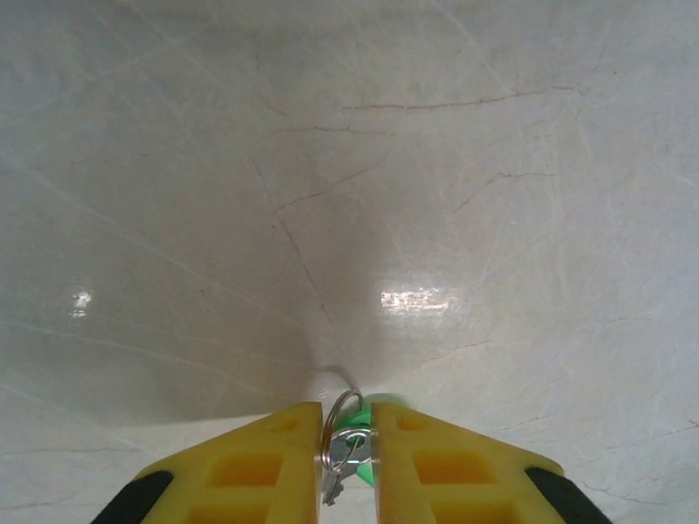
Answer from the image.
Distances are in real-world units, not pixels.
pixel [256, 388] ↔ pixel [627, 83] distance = 9.5 cm
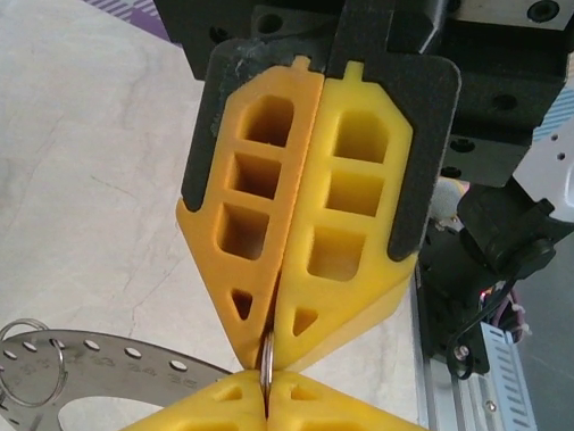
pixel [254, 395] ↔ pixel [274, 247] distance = 2.8 cm
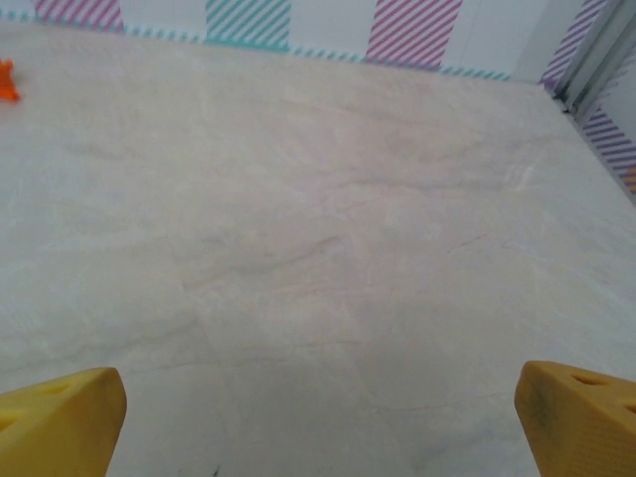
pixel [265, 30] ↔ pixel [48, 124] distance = 24.5 cm
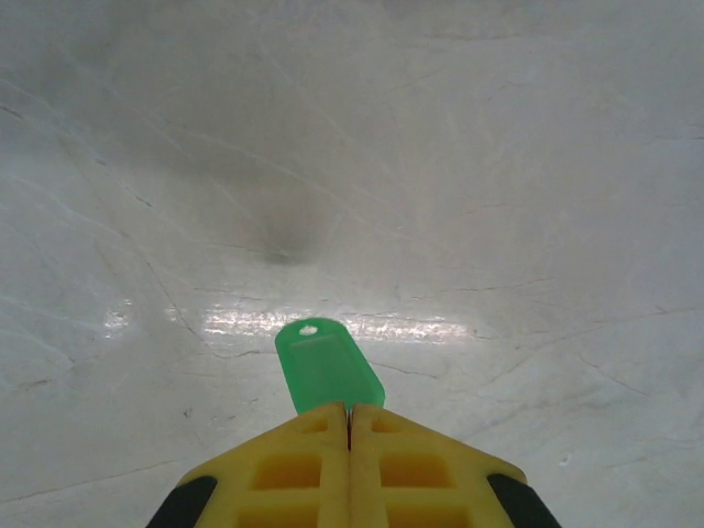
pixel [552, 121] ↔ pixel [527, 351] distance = 9.8 cm
